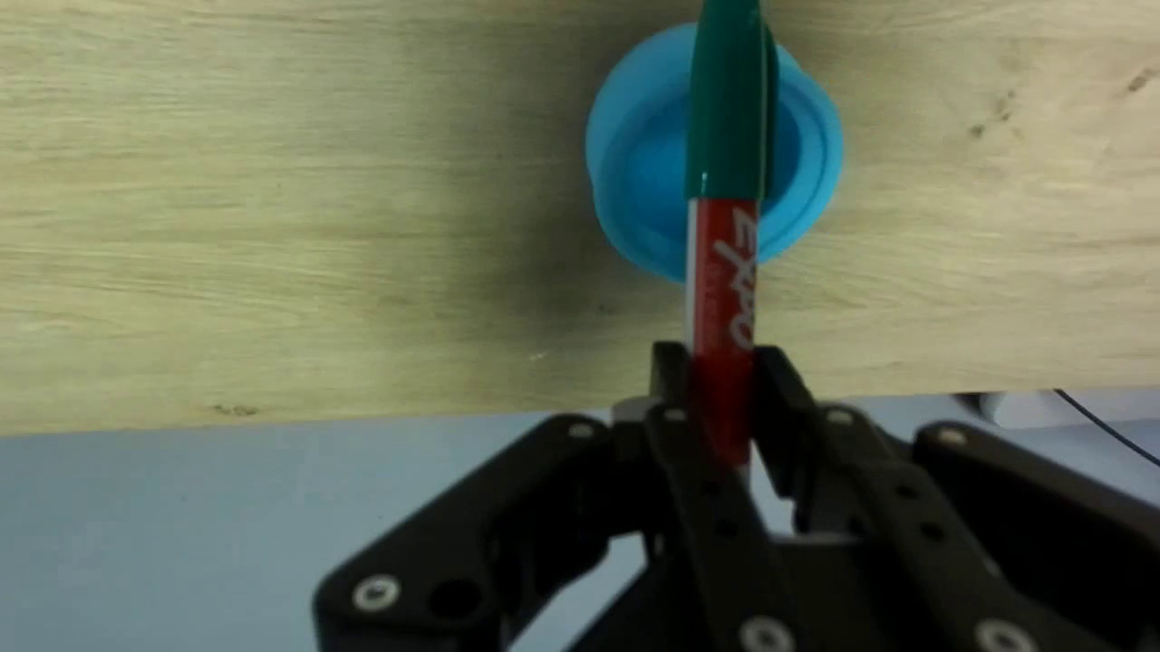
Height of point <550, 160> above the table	0 mm
